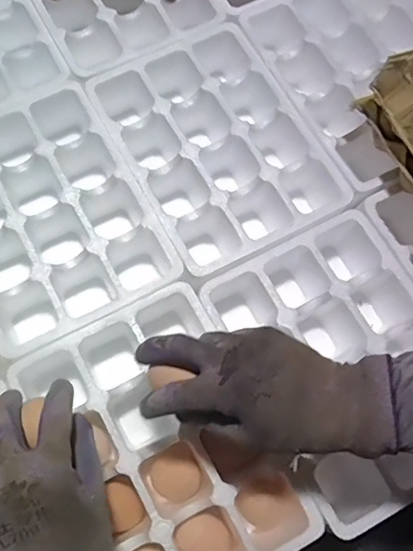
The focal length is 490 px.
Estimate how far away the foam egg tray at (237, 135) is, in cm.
52.8
